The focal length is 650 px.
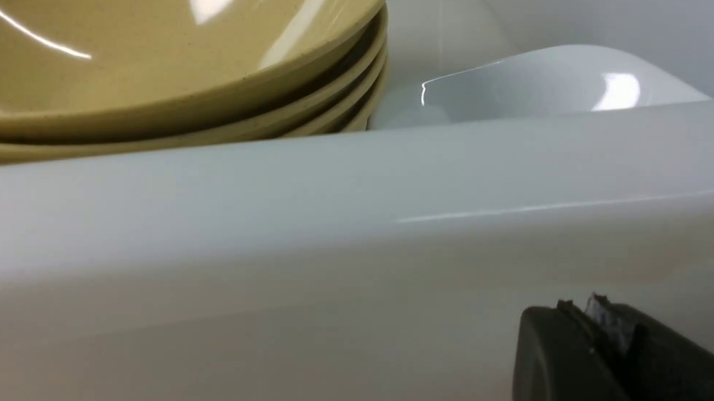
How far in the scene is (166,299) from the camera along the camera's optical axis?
0.114 m

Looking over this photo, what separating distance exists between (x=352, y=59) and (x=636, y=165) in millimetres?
119

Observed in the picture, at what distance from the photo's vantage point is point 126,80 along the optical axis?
1.054 feet

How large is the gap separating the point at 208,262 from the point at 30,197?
35mm

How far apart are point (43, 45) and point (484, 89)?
21.2 centimetres

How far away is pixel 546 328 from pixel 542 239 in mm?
18

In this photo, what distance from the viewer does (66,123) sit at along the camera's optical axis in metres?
0.172

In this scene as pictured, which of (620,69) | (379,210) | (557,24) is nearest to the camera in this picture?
(379,210)

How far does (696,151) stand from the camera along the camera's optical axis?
0.420ft

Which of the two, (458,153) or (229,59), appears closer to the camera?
(458,153)

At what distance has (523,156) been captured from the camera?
124 millimetres

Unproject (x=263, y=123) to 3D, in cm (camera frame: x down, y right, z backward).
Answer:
(-2.3, -2.8, -19.6)

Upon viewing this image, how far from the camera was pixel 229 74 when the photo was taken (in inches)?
12.53

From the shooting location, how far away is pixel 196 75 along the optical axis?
0.322m

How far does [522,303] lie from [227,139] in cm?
9.9

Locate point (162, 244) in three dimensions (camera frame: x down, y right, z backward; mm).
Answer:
(7, -33, -109)

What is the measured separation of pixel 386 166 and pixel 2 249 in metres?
0.067

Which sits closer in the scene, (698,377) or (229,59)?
(698,377)

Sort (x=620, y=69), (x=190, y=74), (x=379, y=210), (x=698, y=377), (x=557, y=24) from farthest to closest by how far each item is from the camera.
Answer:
(x=557, y=24), (x=190, y=74), (x=620, y=69), (x=379, y=210), (x=698, y=377)

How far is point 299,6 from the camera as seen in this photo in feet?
1.015

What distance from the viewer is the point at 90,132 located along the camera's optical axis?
6.97 inches

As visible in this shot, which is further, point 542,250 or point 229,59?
point 229,59

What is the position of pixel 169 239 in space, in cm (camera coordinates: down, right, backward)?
(0.7, -3.2, -10.9)
